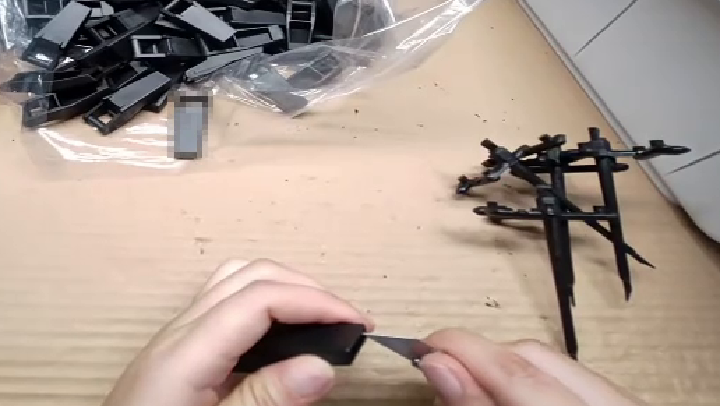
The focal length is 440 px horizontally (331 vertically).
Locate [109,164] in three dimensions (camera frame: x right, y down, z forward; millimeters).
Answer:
(-132, -25, 216)

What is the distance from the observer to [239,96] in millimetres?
254

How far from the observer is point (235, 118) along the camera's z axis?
24.7cm

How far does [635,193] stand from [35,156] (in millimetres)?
333

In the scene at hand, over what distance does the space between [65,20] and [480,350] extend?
280 mm

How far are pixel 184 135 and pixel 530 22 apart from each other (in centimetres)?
30.6

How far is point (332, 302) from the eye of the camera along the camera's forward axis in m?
0.153

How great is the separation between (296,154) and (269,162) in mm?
17

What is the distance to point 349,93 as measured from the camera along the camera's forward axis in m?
0.271

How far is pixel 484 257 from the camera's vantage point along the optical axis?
246 mm

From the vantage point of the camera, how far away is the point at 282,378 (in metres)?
0.145

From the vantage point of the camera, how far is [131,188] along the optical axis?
214mm

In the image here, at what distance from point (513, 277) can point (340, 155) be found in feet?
0.366

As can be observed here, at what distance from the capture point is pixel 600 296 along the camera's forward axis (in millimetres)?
251

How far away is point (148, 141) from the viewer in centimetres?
22.7

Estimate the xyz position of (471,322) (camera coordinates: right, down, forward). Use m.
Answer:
(0.044, 0.064, 0.229)

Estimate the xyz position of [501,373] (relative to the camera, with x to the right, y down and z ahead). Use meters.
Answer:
(0.035, 0.058, 0.150)
